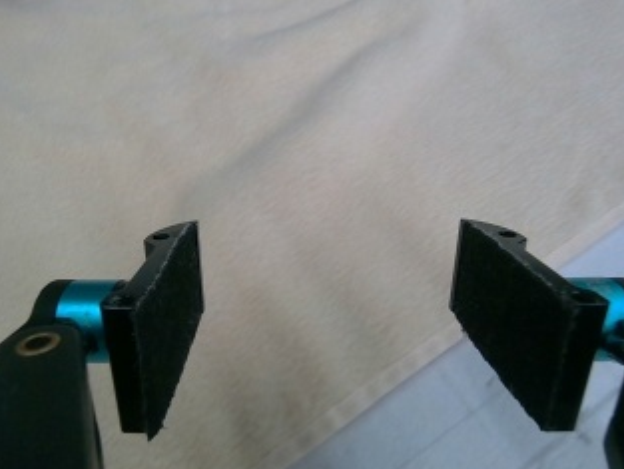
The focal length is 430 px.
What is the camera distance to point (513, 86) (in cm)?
22.2

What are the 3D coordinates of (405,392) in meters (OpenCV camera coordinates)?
(0.030, 0.052, 0.144)

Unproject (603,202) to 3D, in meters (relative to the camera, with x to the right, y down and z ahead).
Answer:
(0.119, -0.013, 0.186)

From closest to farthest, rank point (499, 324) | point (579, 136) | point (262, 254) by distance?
point (499, 324) → point (262, 254) → point (579, 136)

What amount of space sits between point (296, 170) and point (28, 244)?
116 millimetres

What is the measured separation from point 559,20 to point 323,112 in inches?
5.94

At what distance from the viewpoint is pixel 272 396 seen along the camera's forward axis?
0.465 ft

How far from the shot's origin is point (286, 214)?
18.0 cm

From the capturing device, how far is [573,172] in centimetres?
19.4

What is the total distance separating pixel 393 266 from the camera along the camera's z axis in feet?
0.552

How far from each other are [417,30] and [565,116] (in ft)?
0.295

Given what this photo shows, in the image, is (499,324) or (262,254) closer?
(499,324)

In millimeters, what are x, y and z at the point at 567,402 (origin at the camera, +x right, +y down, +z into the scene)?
(42, 28, 74)

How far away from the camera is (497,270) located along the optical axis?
0.090m

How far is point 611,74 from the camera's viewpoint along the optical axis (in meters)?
0.227

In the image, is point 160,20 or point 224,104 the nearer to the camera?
point 224,104

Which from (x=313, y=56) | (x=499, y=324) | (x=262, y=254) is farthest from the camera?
(x=313, y=56)

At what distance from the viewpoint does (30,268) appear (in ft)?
0.538

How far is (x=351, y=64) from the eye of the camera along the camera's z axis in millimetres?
229

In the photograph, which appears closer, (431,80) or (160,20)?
(431,80)

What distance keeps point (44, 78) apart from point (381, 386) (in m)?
0.227

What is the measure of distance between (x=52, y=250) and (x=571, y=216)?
0.691ft
